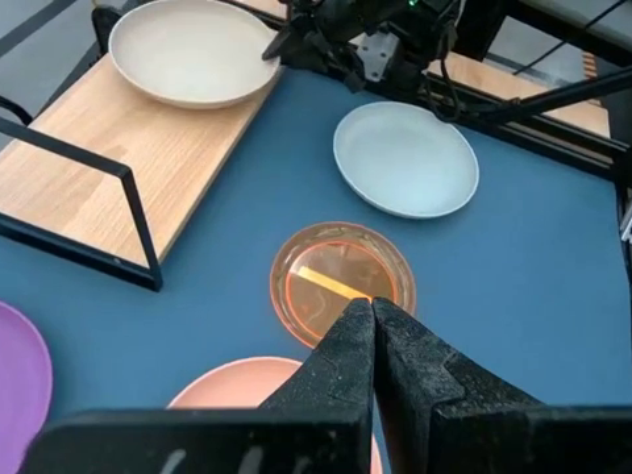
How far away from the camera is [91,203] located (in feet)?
1.384

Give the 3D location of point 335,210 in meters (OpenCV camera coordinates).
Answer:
(0.024, -0.033, 0.518)

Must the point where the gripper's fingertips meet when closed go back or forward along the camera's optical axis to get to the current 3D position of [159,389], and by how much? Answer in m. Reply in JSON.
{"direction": "forward", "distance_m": 0.277}

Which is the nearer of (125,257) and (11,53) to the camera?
(125,257)

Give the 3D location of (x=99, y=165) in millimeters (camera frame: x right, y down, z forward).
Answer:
(-143, -47, 287)

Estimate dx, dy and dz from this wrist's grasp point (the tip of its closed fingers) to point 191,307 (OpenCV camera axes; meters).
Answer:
(-0.139, 0.050, 0.321)

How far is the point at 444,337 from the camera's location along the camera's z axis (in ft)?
1.480

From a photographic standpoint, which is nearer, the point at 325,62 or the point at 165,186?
the point at 165,186

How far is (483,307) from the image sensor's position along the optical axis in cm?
47.7

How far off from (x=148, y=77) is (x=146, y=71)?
10 mm

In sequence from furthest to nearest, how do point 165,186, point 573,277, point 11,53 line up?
point 11,53 > point 573,277 > point 165,186

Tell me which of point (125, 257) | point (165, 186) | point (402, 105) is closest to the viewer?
point (125, 257)

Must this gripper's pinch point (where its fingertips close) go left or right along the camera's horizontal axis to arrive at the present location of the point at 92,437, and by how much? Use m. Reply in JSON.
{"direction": "left", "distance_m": 0.034}

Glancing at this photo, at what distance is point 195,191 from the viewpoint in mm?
452

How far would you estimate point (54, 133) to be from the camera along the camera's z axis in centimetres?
45.6

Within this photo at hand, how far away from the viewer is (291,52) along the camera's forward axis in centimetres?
52.0

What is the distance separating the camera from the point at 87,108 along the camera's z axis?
481mm

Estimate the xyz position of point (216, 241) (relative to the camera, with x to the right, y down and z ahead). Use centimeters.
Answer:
(-10.8, 0.5, 47.2)

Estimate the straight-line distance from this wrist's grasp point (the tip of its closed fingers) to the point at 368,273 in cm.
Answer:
37.0

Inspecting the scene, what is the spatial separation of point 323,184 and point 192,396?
0.285 meters

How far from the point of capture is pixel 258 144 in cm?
55.3

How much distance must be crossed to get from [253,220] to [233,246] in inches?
1.61

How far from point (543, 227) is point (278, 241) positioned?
1.161 ft

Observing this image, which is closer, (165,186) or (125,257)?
(125,257)

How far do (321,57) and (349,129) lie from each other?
9.9 cm

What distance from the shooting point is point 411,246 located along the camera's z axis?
1.662 feet

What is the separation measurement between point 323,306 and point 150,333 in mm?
170
